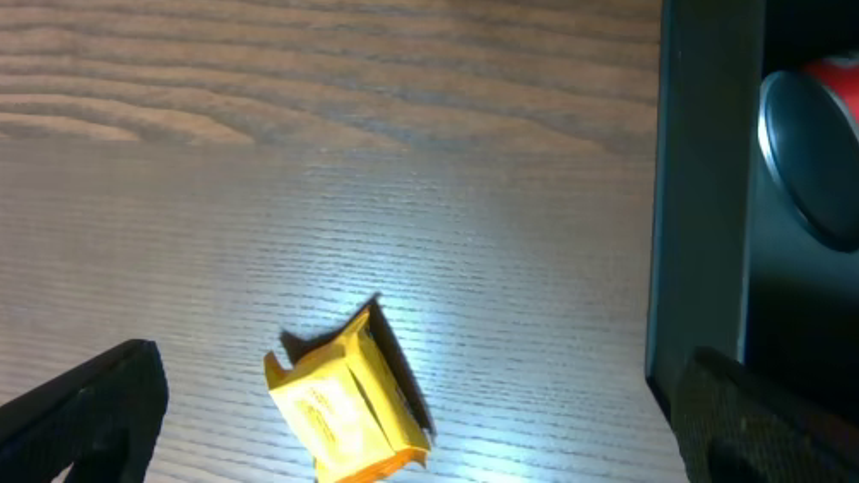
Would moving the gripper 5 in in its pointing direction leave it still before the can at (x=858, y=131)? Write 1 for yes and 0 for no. 0
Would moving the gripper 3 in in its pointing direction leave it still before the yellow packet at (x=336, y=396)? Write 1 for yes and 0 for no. 1
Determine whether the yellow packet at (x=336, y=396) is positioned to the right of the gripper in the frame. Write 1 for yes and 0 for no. 0
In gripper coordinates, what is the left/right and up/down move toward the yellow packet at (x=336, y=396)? Go 1.3 in left and 4.9 in down.
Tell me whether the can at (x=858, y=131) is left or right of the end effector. Right, no doubt.
